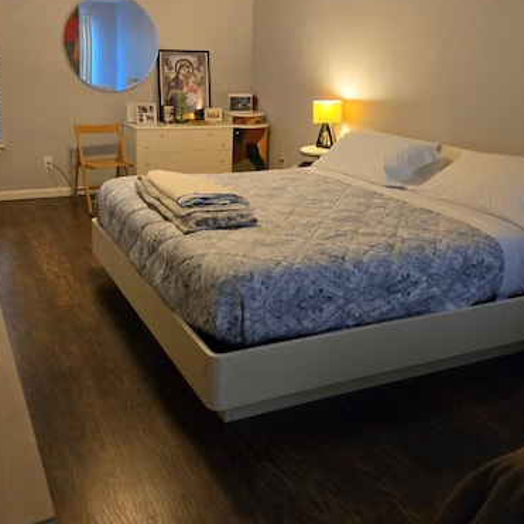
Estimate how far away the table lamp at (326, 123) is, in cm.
468.8
